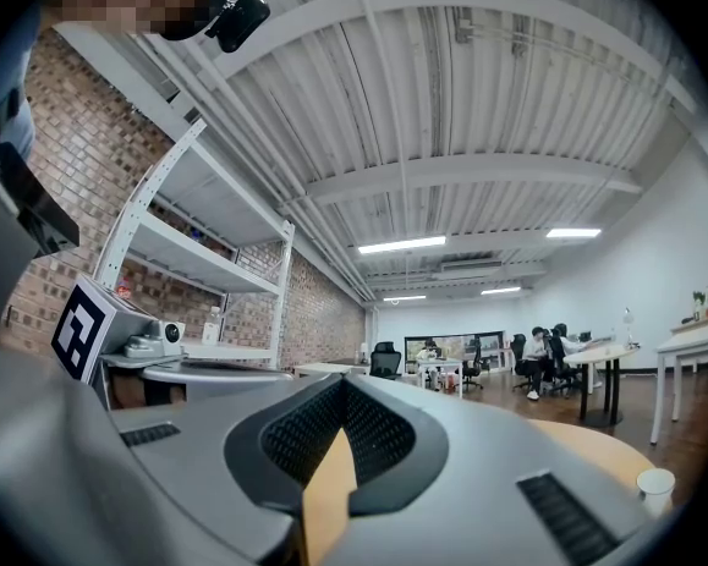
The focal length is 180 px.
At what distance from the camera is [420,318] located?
476.1 centimetres

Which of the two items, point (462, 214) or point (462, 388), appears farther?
point (462, 388)

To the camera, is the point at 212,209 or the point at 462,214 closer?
the point at 212,209

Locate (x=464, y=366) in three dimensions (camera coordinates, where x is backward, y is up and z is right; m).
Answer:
(-3.459, -1.784, 2.367)

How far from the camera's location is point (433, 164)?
62.45 inches

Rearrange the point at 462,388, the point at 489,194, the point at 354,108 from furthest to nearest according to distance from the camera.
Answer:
1. the point at 462,388
2. the point at 489,194
3. the point at 354,108

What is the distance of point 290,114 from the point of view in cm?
119.8

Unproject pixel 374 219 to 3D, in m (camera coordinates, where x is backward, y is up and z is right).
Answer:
(-2.667, 0.957, 0.318)

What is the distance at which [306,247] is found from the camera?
265.9cm

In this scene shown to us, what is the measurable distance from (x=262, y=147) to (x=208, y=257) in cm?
149.7

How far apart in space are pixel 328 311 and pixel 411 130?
2917mm

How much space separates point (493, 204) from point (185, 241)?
3226 mm

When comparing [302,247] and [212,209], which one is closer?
[212,209]

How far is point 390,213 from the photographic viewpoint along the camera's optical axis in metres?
2.531

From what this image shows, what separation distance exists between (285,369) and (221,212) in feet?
5.875

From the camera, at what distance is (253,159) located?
1.360 meters

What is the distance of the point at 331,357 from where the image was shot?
3282mm

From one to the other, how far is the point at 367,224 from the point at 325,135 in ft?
4.983

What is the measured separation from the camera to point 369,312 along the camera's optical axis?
5.305 metres

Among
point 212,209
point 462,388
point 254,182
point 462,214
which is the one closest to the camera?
point 212,209

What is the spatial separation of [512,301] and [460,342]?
1876 mm

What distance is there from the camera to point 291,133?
136.1cm

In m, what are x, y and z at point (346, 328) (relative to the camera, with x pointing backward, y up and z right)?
(-4.194, -1.053, -0.166)
